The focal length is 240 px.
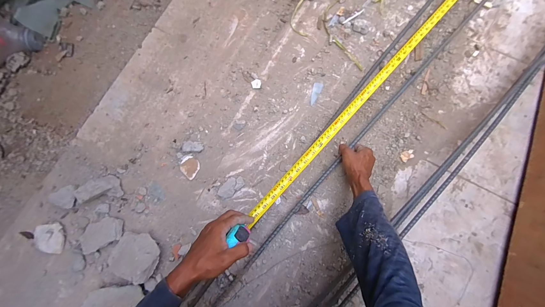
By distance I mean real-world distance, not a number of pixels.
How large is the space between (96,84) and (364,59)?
2.606 ft

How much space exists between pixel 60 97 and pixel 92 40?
0.202 metres

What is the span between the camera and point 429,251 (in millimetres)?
603

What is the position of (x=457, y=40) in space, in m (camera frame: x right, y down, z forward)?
(0.550, -0.335, 0.714)

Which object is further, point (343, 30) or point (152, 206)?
point (343, 30)

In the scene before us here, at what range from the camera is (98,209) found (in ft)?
2.055

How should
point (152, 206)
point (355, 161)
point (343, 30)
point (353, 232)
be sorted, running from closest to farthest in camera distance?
point (353, 232), point (355, 161), point (152, 206), point (343, 30)

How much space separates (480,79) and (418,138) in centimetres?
27.2

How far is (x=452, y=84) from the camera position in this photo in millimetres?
687

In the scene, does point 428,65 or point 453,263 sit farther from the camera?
point 428,65

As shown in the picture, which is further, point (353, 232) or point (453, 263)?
point (453, 263)

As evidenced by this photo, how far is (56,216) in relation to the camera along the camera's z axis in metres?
0.636

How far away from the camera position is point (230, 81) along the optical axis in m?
0.702

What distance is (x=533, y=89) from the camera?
0.684m

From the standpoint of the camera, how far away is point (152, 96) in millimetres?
695

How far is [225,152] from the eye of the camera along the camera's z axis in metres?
0.660

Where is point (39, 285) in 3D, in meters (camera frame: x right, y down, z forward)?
(-0.593, 0.335, 0.610)

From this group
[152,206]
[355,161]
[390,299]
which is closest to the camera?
[390,299]

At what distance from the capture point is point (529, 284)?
0.514 meters

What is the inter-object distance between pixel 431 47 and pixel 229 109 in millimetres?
619

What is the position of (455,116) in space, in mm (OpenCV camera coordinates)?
(513, -103, 673)

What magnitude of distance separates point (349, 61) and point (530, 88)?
52.2 centimetres

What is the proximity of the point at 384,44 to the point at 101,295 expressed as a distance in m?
0.993
